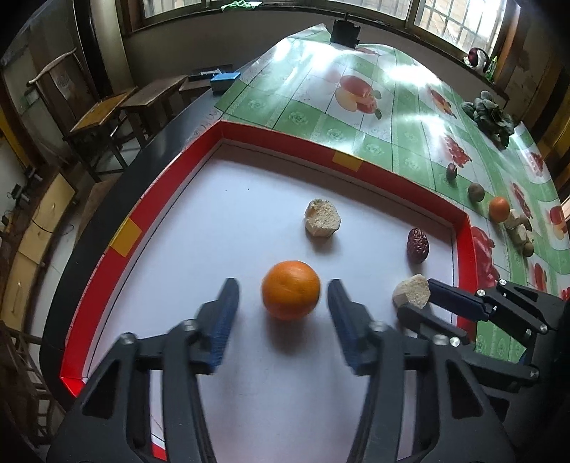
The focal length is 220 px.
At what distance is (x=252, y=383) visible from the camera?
0.11m

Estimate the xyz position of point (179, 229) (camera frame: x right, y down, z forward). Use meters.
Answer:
(-0.080, -0.003, 0.157)

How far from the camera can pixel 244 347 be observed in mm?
121

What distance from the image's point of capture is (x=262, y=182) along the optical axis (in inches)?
7.26

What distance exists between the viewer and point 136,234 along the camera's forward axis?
0.14m

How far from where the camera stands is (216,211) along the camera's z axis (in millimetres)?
167

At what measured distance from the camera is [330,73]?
26.6 centimetres

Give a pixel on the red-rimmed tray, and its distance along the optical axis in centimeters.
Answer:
(271, 141), 19.1 centimeters

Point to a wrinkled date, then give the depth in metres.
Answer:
[418, 246], 0.150 metres

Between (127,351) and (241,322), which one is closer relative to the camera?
(127,351)

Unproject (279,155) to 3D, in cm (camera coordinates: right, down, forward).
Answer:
(-0.3, -7.3, 19.9)

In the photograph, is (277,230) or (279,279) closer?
(279,279)

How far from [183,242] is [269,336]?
9.1cm

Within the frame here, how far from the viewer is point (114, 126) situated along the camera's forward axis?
90.2 cm

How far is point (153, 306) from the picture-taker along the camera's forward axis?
0.13 m

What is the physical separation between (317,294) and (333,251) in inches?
1.92

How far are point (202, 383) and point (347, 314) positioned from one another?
9.9cm

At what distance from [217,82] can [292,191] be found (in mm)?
232

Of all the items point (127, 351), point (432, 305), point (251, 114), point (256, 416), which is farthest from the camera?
point (251, 114)

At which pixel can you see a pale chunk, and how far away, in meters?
[322,223], 0.152 meters
